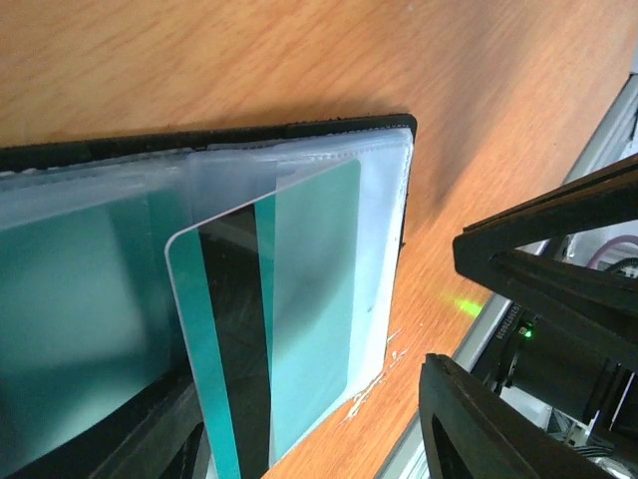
Operator: Could you check which is nearer to the camera, the surface at column 578, row 24 or the surface at column 308, row 416?
A) the surface at column 578, row 24
B) the surface at column 308, row 416
Robot: B
Operator: What depth would a depth sensor at the camera report for the surface at column 352, row 430?
A) 18cm
B) 9cm
Robot: A
Operator: Could you tell me how far apart the surface at column 352, row 430 and the surface at column 313, row 24 really are?
A) 17cm
B) 8cm
Robot: A
Operator: Which is nearer to us in this shot, the surface at column 583, row 209 or the surface at column 135, row 409?
A) the surface at column 135, row 409
B) the surface at column 583, row 209
Robot: A
Operator: the depth at the surface at column 313, row 24?
A) 2cm
B) 20cm
C) 4cm
D) 9cm
Robot: D
Operator: what depth is the surface at column 252, row 346 at
A) 4cm
B) 2cm
C) 9cm
Robot: C
